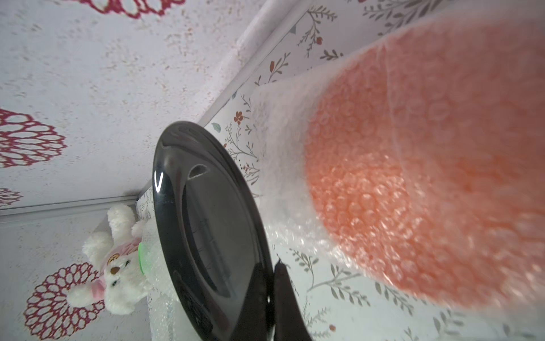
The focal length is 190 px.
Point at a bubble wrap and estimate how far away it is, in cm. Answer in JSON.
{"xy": [402, 141], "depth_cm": 11.1}
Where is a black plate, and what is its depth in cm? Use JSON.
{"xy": [214, 246], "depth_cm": 14.1}
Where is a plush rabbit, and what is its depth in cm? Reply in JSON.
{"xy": [122, 286], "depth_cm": 44.3}
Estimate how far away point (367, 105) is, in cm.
12.4
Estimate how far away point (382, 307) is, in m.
0.154
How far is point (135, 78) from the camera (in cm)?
26.8
